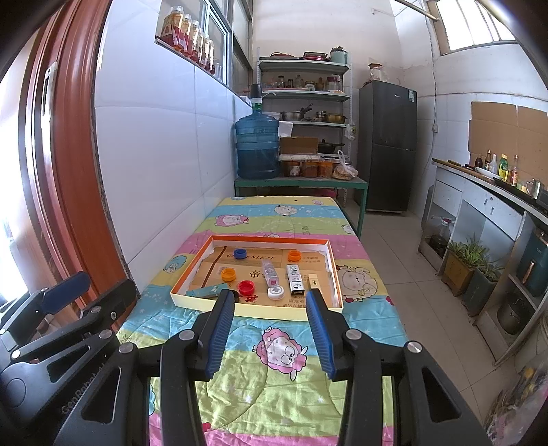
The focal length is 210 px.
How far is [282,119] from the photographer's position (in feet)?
6.59

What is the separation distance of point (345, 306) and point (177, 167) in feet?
1.80

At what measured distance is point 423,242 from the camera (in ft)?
4.54

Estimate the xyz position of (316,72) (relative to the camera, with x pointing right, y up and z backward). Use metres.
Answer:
(0.540, 2.000, -1.886)

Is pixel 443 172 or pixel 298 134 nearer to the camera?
pixel 443 172

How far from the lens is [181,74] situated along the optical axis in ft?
1.46

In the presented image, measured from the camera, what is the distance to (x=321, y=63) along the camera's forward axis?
1.61 m

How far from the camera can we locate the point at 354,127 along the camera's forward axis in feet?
6.18

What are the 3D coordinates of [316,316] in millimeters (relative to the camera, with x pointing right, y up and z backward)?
(22, -37, -95)

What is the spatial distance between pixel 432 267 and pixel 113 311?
1.76m

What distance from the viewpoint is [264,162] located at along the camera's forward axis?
121.2 cm

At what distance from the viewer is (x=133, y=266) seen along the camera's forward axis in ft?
1.18

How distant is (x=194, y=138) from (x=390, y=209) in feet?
7.29

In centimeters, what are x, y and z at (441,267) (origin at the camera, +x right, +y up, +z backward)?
(118.7, -19.2, -110.4)

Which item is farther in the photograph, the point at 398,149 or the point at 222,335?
the point at 398,149

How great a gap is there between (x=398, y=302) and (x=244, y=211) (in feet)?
3.19

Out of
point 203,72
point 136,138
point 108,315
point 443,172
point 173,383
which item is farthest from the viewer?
point 443,172

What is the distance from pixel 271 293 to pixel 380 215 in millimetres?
2146

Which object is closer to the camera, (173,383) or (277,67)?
(173,383)

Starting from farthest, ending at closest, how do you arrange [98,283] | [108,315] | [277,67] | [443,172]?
[277,67]
[443,172]
[98,283]
[108,315]

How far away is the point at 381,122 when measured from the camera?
5.538ft

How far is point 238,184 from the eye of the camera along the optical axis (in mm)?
1221

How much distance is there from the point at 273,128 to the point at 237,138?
219 millimetres
